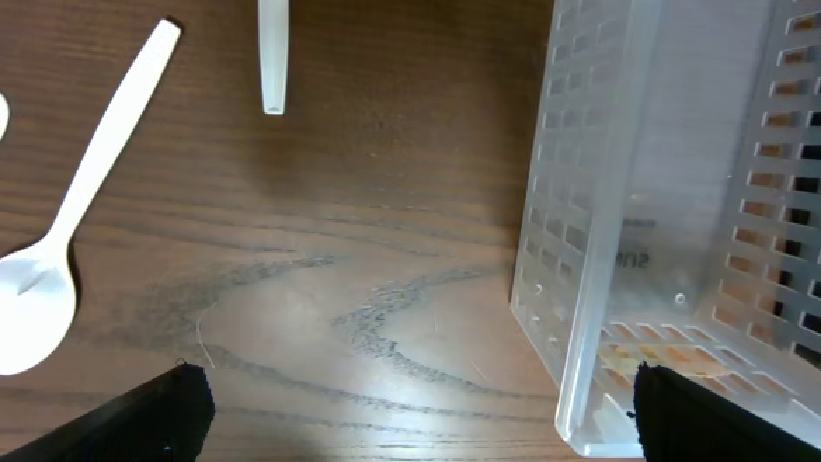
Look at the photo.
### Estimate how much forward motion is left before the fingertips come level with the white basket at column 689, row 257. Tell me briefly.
12.8 centimeters.

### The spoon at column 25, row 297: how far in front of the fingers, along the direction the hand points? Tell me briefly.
Estimated 8.3 centimeters.

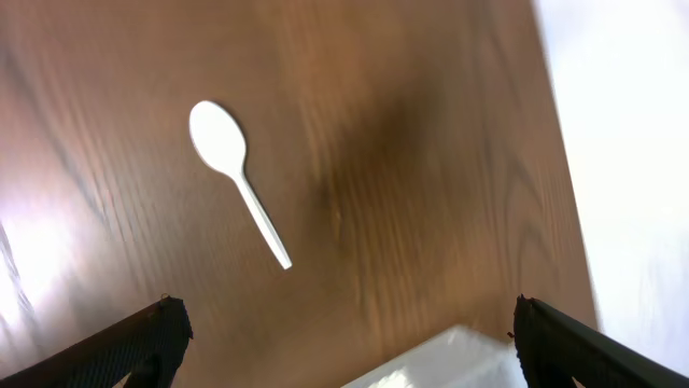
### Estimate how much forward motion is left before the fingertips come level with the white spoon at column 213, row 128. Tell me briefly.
23.2 centimeters.

